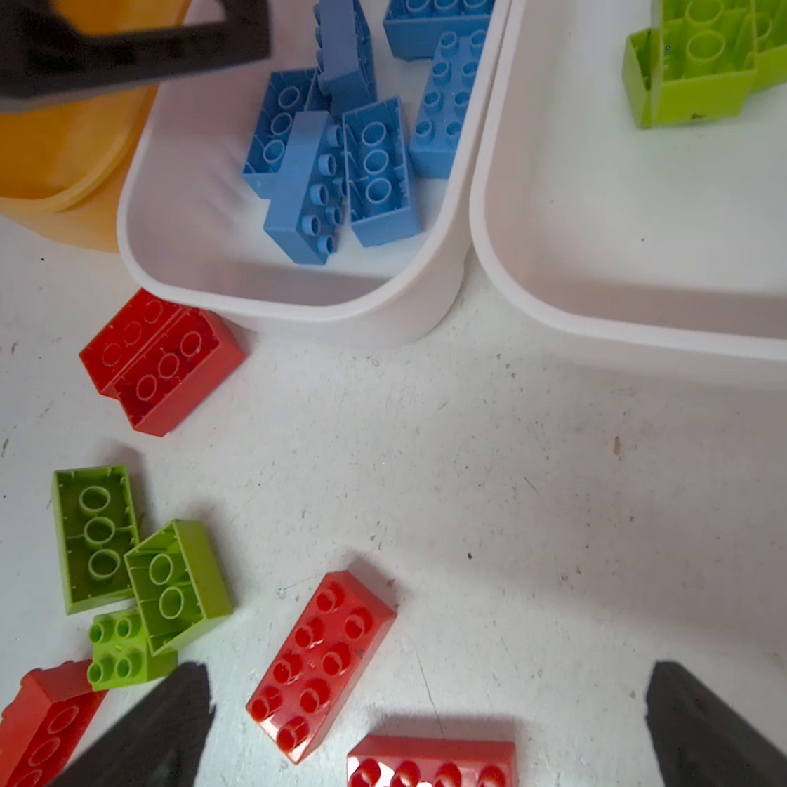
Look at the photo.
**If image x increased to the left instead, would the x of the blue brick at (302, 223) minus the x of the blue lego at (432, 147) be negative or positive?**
positive

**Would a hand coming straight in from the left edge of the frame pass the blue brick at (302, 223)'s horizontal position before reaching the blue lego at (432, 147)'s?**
yes

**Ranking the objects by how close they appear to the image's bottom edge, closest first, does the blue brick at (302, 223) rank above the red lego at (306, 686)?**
no

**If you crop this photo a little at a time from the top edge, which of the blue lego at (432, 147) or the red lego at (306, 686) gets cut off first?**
the blue lego

